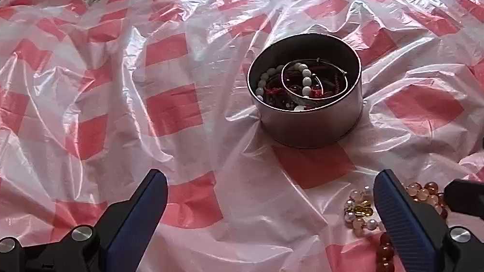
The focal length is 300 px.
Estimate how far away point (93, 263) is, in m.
0.061
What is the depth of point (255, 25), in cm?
37.5
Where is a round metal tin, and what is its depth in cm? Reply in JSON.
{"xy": [309, 125], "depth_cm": 22.4}
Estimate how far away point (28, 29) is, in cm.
32.8
